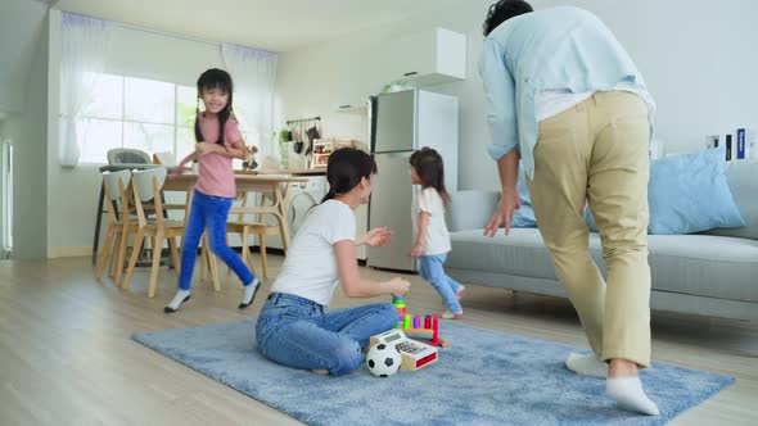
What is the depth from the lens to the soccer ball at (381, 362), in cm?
175.0
